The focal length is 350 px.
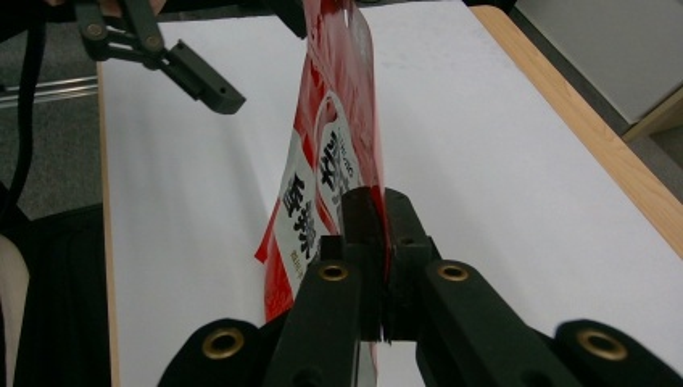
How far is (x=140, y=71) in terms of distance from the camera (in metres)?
0.386

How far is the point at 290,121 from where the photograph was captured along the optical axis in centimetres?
37.4

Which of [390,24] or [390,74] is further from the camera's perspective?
[390,24]

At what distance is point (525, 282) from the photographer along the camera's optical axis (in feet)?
1.012

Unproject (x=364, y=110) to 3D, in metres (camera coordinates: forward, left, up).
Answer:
(0.095, -0.006, 0.022)

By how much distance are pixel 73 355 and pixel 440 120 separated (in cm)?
43.9

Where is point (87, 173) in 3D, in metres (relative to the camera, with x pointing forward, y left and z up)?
(0.997, 0.727, 0.057)

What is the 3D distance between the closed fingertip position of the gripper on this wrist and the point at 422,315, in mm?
43

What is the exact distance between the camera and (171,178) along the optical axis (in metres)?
0.322

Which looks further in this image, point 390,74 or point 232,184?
point 390,74

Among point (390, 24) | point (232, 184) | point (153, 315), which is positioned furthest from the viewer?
point (390, 24)

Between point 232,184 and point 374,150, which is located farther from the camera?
point 232,184

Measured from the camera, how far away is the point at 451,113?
40.8cm

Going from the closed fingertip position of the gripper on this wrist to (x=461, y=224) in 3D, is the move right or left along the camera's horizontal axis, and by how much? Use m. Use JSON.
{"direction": "right", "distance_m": 0.105}

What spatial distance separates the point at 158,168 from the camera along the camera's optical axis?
1.068ft

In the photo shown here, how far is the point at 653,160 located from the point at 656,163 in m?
0.015

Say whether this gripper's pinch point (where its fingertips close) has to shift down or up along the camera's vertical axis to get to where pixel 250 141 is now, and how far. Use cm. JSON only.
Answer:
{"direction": "up", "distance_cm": 5.9}

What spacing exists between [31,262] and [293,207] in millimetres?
354

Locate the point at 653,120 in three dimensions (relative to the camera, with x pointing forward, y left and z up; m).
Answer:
(1.216, -1.093, 0.255)

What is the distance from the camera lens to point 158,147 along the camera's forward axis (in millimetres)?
338

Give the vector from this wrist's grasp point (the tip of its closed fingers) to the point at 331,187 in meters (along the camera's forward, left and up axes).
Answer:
(0.035, 0.013, 0.009)

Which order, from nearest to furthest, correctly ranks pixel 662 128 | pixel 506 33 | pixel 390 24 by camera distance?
pixel 390 24 → pixel 506 33 → pixel 662 128

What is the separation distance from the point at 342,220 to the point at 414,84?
0.375 meters

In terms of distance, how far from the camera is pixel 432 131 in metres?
0.391

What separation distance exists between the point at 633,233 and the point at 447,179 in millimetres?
195

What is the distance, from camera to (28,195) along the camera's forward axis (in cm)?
94.6

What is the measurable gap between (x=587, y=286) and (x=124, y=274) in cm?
39.5
